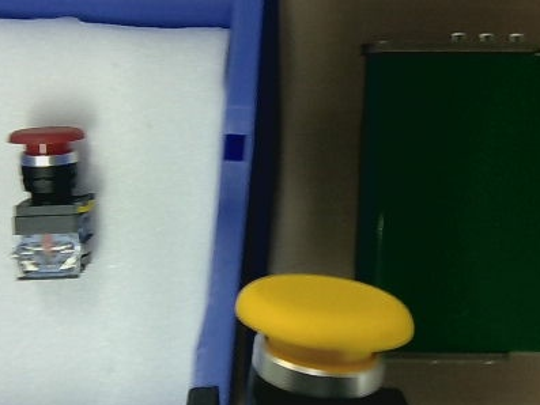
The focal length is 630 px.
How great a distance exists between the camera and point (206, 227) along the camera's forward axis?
35.5 centimetres

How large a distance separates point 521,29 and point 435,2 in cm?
5.4

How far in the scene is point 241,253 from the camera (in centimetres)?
25.0

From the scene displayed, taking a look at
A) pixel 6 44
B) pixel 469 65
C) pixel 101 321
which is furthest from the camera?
pixel 101 321

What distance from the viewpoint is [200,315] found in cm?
36.2

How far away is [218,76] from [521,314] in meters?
0.202

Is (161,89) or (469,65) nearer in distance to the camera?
(469,65)

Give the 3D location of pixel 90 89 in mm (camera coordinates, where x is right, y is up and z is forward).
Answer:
(-98, 62, 343)

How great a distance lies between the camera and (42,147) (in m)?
0.317

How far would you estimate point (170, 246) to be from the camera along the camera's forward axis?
35.6 cm

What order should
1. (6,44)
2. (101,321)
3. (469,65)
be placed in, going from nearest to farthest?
(469,65) < (6,44) < (101,321)

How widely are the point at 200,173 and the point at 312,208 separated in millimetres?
77

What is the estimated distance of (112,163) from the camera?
349 millimetres

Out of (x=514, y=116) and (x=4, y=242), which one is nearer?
(x=514, y=116)

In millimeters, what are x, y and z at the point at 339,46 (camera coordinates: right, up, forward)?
(41, 92, 372)

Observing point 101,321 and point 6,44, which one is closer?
point 6,44

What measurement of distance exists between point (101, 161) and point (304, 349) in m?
0.238

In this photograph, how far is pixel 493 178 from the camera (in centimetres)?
31.8

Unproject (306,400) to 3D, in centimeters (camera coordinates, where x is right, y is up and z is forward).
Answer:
(0.8, -4.5, 14.3)

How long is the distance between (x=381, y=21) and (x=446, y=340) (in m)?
0.184

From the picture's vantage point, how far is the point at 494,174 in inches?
12.49

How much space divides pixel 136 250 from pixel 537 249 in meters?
0.214

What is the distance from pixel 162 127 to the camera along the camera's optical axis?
346 mm
